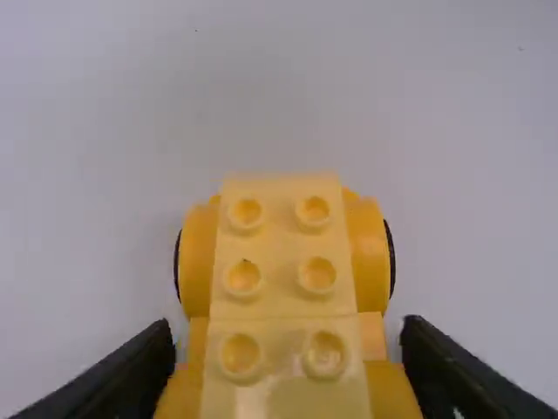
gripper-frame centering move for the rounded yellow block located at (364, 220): right by 2 cm, then up by 3 cm
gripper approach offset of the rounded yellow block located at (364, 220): 1 cm
